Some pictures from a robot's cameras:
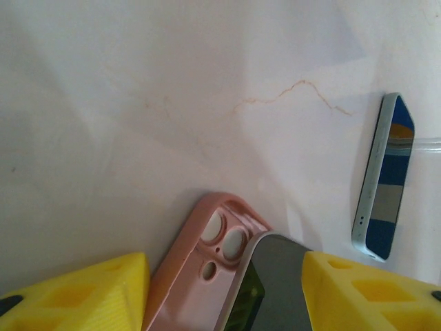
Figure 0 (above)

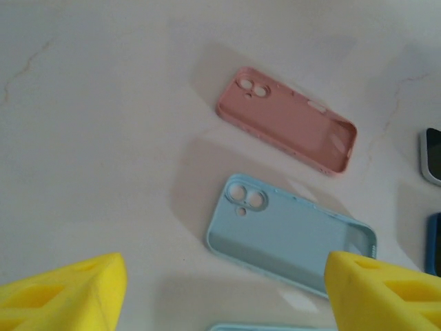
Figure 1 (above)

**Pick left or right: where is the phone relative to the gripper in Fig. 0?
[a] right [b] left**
a

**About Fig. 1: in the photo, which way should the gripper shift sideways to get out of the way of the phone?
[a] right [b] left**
b

